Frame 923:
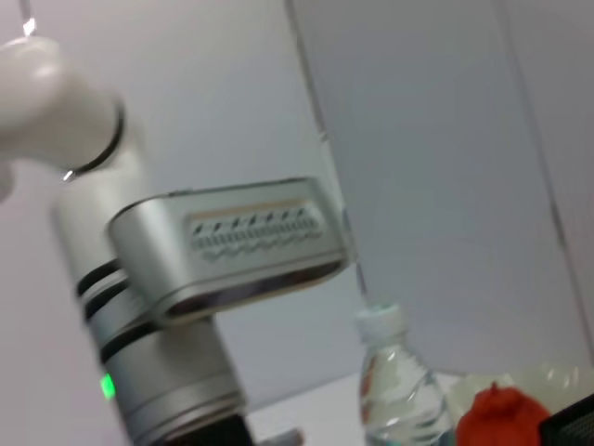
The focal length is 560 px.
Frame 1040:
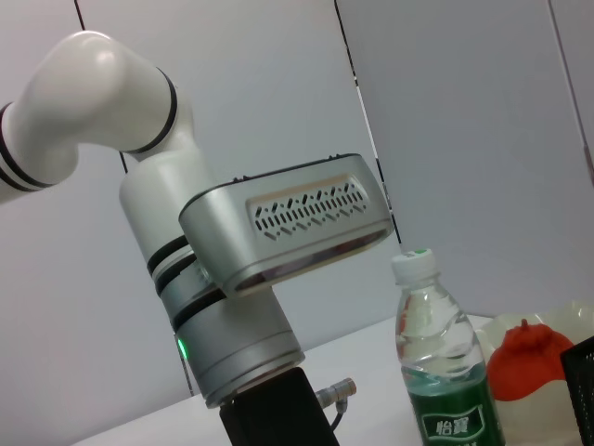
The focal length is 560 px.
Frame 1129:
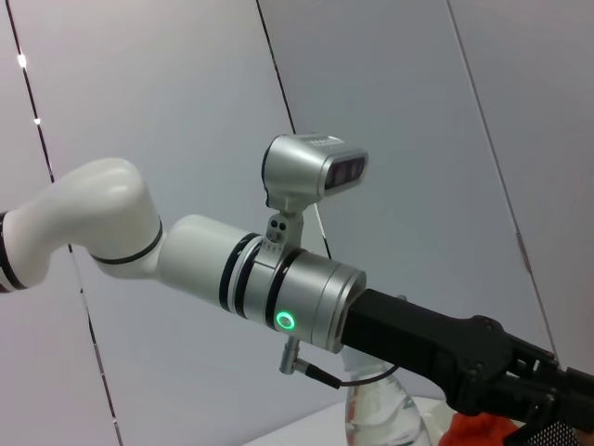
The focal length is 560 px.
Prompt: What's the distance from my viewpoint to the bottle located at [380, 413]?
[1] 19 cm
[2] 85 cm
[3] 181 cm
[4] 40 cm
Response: [4]

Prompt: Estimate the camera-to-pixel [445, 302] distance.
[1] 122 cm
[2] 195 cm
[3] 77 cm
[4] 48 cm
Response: [3]

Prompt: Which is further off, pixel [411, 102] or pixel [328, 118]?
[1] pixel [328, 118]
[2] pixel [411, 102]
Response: [1]

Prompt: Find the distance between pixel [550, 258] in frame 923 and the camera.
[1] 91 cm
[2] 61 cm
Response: [2]

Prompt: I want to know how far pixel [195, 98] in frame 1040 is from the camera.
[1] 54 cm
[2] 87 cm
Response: [2]

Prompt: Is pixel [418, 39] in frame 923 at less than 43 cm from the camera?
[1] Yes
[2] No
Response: [2]

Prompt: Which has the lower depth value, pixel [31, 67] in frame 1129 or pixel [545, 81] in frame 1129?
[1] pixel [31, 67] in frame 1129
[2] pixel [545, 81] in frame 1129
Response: [2]

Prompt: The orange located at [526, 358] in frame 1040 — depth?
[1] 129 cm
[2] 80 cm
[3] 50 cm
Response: [3]

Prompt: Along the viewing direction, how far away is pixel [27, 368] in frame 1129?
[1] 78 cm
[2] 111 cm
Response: [1]

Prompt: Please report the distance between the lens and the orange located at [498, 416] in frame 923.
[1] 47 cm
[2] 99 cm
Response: [1]

